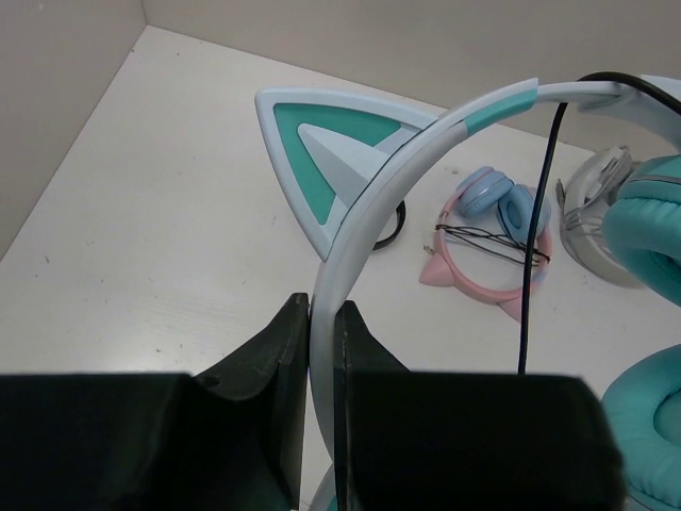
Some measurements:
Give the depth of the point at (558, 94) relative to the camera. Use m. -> Estimated at 0.130 m.
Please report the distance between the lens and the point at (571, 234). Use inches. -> Roughly 26.1 in.
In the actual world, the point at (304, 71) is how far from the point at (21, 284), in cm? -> That's roughly 54.2 cm.
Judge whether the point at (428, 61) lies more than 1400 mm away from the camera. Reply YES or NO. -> NO
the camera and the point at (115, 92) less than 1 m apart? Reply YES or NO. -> YES
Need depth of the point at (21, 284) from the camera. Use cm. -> Somewhere near 49.5 cm.
